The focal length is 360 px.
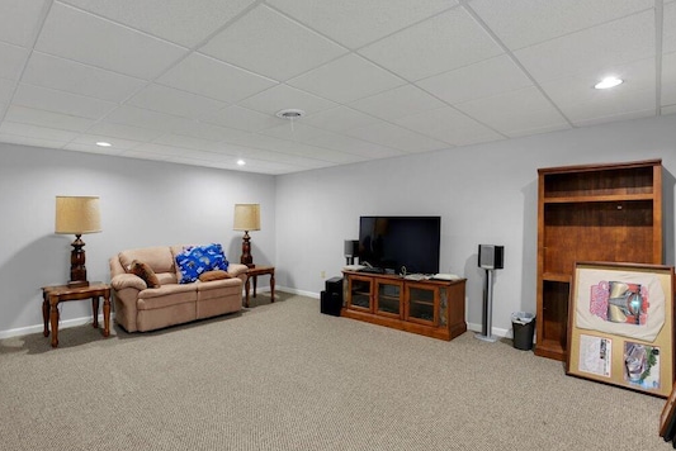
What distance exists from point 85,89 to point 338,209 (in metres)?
3.95

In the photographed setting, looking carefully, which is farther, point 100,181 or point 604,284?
point 100,181

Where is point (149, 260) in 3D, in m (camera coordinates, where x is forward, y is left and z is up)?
(5.02, 2.65, -0.49)

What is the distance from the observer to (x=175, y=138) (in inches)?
155

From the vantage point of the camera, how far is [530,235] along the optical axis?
402cm

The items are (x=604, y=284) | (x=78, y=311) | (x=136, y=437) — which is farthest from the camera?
(x=78, y=311)

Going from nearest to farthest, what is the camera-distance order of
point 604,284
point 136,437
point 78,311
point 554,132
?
point 136,437, point 604,284, point 554,132, point 78,311

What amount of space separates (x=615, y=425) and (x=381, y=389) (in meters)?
1.55

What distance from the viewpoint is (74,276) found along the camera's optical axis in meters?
4.14

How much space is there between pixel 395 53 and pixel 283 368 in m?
2.72

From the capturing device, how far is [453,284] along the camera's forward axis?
4191 millimetres

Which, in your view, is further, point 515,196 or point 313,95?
point 515,196

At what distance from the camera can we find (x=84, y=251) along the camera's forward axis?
4344mm

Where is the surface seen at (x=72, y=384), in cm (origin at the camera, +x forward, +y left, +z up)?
(290, 217, -130)

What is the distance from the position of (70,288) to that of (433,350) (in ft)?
13.3

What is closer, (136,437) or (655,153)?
(136,437)

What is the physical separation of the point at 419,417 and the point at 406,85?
226 centimetres

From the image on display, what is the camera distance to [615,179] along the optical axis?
3.50 m

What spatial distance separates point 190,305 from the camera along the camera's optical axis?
4.63 meters

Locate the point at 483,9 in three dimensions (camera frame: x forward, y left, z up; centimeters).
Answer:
(161, -63, 94)

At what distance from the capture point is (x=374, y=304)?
4787 mm

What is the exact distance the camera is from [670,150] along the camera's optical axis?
3273mm

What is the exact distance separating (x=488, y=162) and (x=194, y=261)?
412cm
